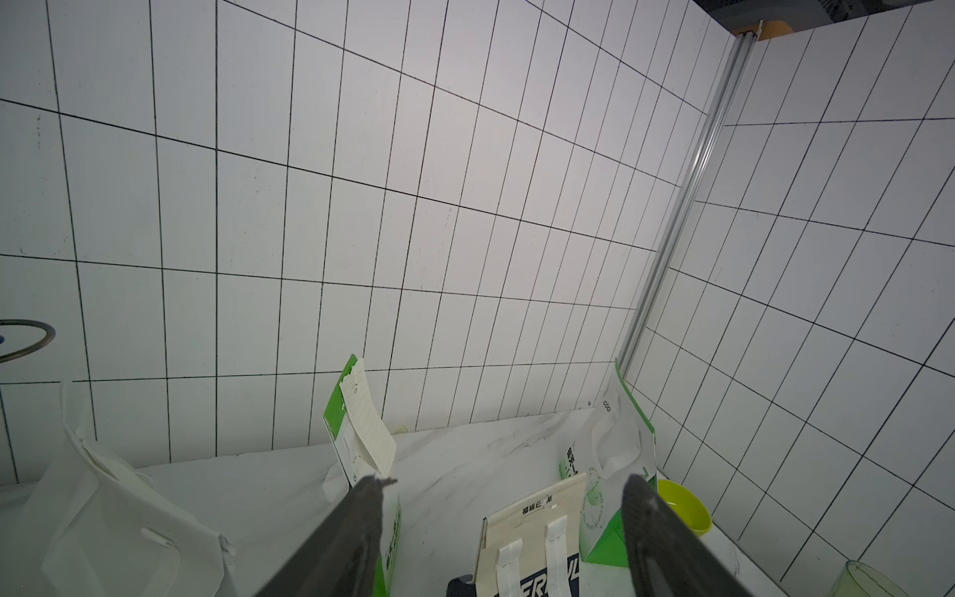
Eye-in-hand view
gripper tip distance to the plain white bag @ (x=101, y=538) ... 35.0 cm
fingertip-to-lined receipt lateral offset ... left: 15.4 cm
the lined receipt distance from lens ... 42.8 cm
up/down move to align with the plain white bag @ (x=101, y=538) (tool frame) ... down: 17.2 cm
